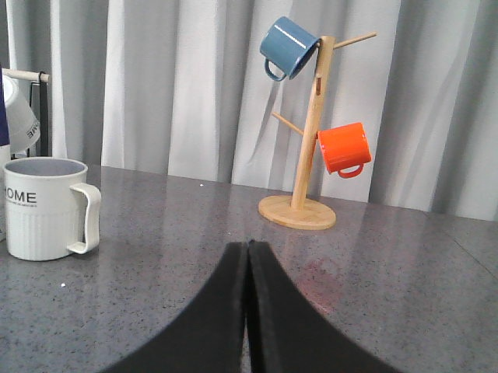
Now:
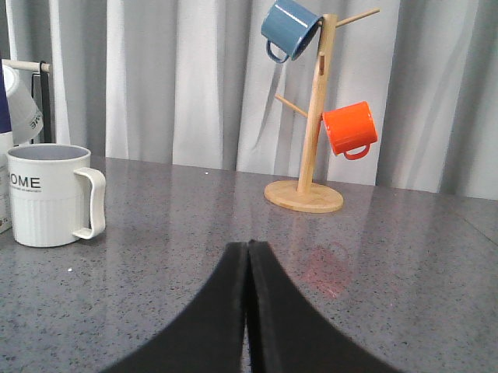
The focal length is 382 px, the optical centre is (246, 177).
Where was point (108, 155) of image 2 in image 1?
[104, 164]
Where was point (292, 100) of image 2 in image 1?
[289, 117]
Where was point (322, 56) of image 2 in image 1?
[319, 78]
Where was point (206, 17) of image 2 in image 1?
[206, 32]
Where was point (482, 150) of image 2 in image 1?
[473, 170]
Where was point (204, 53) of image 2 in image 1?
[203, 66]
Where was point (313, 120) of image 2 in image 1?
[309, 138]
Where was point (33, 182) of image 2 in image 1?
[29, 197]
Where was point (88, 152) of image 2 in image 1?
[85, 168]
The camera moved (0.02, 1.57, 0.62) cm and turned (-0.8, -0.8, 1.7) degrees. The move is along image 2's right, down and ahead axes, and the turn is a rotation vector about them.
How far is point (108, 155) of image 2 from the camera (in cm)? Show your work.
Match in image 1: (104, 164)
Lens distortion: small
Corrected for the turn = (104, 164) rotated by (0.8, 0.8, -1.7) degrees = (110, 163)
Disparity in y = 163 - 155 = 8 px, too small to triangulate
Depth by eye ~ 79.6 cm
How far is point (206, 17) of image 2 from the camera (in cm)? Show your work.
Match in image 1: (206, 32)
Lens distortion: small
Corrected for the turn = (206, 32) rotated by (0.8, 0.8, -1.7) degrees = (207, 27)
Disparity in y = 27 - 17 = 10 px
Pixels from centre = 27 - 177 = -150 px
Depth = (focal length * move down - pixels from centre * move ahead) / disparity = (382 * 1.57 - (-150) * 0.62) / 10 = (599.74 - (-93)) / 10 = 692.74 / 10 = 69.3 cm
